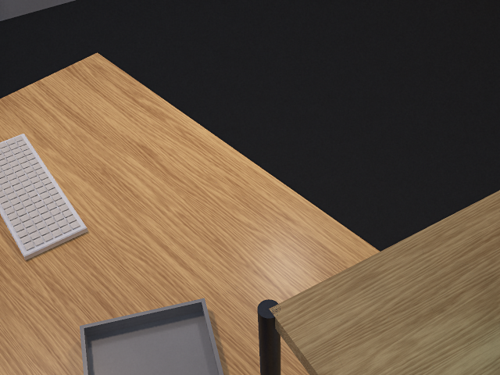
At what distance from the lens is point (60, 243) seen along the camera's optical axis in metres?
1.340

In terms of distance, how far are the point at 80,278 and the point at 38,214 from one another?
0.616ft

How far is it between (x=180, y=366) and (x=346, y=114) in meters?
1.985

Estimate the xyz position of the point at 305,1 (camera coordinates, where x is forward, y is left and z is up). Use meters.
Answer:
(3.648, -0.297, 0.991)

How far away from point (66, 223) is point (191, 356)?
0.400 metres

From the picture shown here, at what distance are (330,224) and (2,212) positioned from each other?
663 millimetres

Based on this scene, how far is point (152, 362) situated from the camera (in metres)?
1.144

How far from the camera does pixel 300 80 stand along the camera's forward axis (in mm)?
3141

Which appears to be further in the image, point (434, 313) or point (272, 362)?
point (272, 362)

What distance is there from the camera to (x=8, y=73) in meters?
3.258

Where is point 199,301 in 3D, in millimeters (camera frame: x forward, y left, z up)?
(1198, 88, -198)

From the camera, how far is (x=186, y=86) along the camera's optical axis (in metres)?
3.137

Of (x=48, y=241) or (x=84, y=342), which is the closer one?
(x=84, y=342)

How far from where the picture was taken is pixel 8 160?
150.1 centimetres

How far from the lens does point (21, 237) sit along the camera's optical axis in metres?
1.339

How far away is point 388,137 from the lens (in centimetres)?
283.3

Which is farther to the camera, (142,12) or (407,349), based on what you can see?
(142,12)
